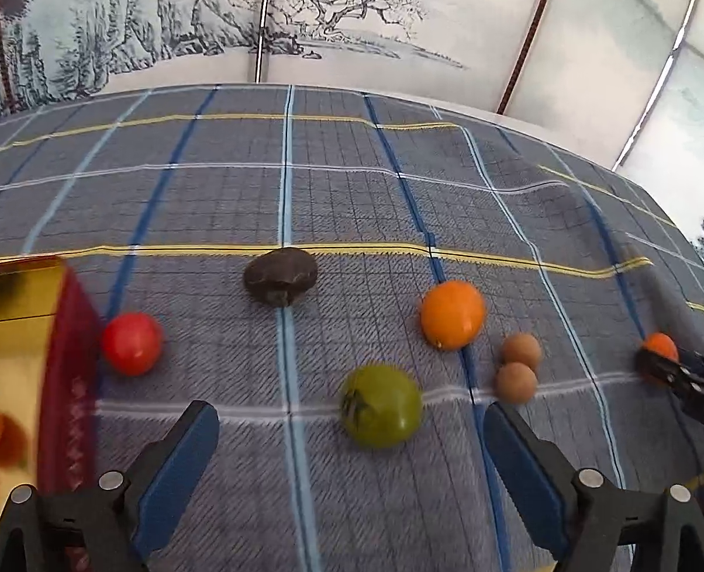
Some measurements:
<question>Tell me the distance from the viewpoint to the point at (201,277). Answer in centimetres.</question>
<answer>20.3 centimetres</answer>
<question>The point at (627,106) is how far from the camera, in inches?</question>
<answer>25.4 inches</answer>
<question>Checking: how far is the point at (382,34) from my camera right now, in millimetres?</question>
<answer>518 millimetres</answer>
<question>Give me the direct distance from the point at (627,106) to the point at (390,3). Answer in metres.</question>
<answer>0.672 metres</answer>
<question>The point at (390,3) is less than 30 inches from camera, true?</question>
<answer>Yes</answer>
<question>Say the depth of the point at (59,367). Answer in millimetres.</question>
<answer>110 millimetres</answer>
